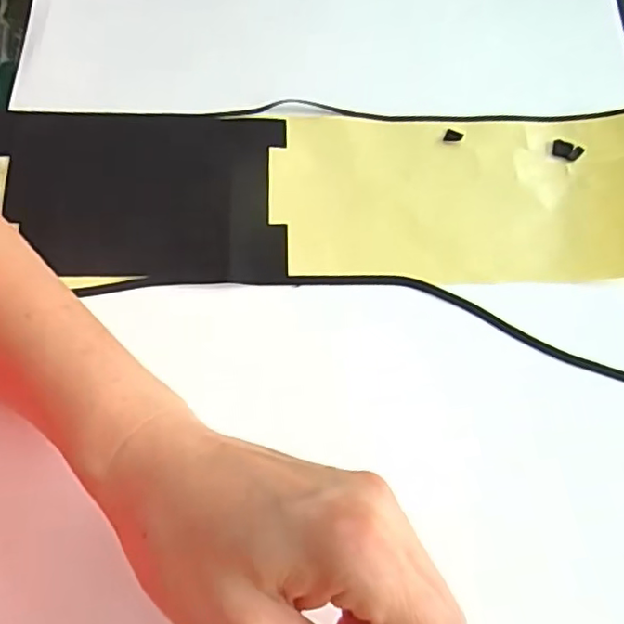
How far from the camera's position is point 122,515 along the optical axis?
0.198m

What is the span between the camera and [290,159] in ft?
1.134

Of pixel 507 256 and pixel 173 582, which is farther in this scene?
pixel 507 256

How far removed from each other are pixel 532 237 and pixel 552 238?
0.011 m

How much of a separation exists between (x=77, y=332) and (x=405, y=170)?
0.200 meters

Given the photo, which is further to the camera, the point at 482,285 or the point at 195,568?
the point at 482,285

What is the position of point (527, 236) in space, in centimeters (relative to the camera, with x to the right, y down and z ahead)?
(11.8, -4.1, 33.5)

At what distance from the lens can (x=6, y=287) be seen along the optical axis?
246mm

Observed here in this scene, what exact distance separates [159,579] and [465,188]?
0.836ft

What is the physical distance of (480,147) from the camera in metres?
0.356

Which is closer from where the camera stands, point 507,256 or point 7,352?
point 7,352

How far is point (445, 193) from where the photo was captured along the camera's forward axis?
34.0cm

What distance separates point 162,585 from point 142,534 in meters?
0.017

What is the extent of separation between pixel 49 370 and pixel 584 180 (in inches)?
11.85

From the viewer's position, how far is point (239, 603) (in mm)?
176

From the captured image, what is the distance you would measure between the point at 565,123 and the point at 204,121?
21.5cm

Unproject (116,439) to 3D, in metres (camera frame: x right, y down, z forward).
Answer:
(-0.066, 0.043, 0.206)

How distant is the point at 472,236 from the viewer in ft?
1.084

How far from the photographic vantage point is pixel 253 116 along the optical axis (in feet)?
1.168

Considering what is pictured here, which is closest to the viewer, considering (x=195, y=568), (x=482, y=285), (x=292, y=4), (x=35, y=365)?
(x=195, y=568)

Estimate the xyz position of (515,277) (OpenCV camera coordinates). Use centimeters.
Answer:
(10.8, -1.9, 32.5)

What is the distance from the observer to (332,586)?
172 mm

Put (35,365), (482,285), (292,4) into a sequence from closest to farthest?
(35,365) → (482,285) → (292,4)
